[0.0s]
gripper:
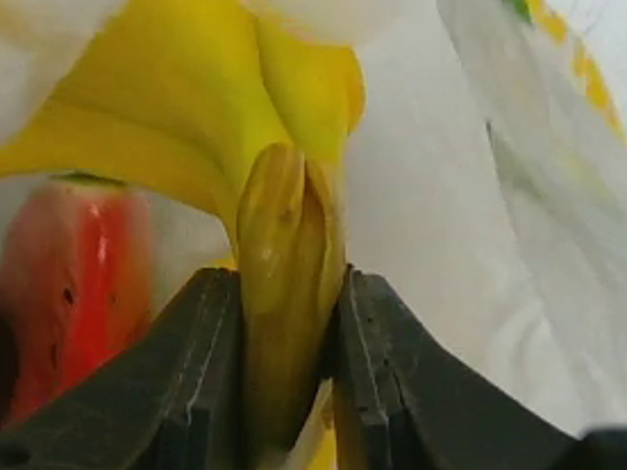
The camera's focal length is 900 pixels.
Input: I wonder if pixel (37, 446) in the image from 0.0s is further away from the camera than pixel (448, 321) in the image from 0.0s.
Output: no
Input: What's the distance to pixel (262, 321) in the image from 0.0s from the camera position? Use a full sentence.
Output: By my estimate, pixel (262, 321) in the image from 0.0s is 0.130 meters from the camera.
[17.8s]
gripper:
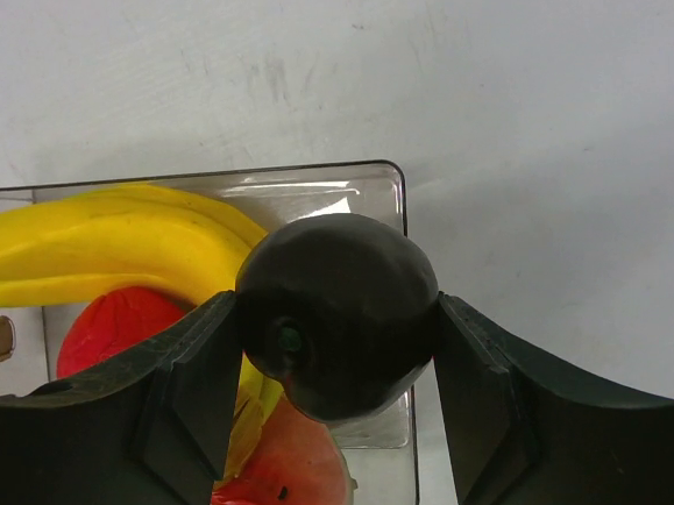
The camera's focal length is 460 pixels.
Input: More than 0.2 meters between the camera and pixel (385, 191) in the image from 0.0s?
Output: yes
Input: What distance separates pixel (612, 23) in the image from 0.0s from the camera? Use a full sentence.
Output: The camera is separated from pixel (612, 23) in the image from 0.0s by 0.316 meters.
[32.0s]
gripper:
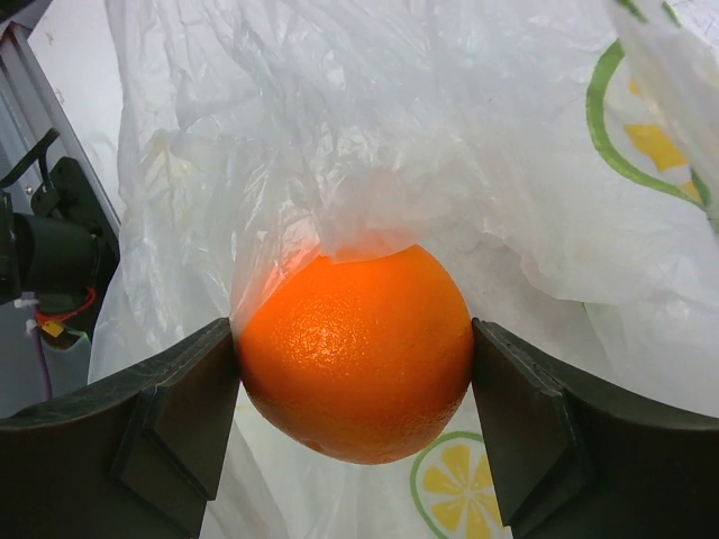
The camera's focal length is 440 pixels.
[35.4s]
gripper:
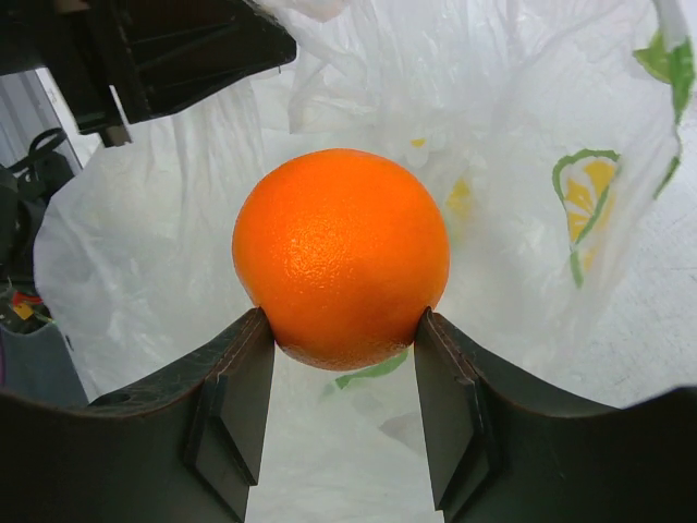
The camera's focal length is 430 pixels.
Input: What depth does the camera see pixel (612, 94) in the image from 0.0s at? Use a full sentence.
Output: Seen from the camera, pixel (612, 94) in the image from 0.0s lies at a depth of 0.318 meters.
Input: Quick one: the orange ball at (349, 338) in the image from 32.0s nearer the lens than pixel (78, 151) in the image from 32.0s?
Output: yes
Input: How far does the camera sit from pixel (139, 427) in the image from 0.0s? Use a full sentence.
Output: In camera coordinates, pixel (139, 427) in the image from 0.0s has a depth of 0.081 meters.
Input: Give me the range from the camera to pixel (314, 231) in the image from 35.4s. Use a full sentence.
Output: Pixel (314, 231) in the image from 35.4s has a depth from the camera of 0.131 meters.
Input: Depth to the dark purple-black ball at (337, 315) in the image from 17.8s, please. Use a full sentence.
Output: The dark purple-black ball at (337, 315) in the image from 17.8s has a depth from the camera of 0.118 meters.
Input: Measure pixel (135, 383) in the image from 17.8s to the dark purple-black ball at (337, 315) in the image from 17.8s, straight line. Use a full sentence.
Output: The 3D distance between pixel (135, 383) in the image from 17.8s and the dark purple-black ball at (337, 315) in the image from 17.8s comes to 0.055 meters.
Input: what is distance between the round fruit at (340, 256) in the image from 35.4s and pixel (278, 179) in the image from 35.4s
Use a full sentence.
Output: The segment joining the round fruit at (340, 256) in the image from 35.4s and pixel (278, 179) in the image from 35.4s has a length of 0.036 meters.
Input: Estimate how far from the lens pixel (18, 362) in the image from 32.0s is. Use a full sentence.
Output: Seen from the camera, pixel (18, 362) in the image from 32.0s lies at a depth of 0.432 meters.
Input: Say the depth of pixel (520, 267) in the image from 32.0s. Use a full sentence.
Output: In camera coordinates, pixel (520, 267) in the image from 32.0s has a depth of 0.244 meters.
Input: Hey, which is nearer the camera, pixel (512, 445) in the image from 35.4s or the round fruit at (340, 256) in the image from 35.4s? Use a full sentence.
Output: The nearer to the camera, of pixel (512, 445) in the image from 35.4s and the round fruit at (340, 256) in the image from 35.4s, is pixel (512, 445) in the image from 35.4s.
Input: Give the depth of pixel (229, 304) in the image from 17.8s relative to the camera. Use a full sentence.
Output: The distance from the camera to pixel (229, 304) in the image from 17.8s is 0.130 meters.
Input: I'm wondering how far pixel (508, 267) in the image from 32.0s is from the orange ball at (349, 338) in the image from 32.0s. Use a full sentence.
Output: Measured point to point, the orange ball at (349, 338) in the image from 32.0s and pixel (508, 267) in the image from 32.0s are 0.162 meters apart.
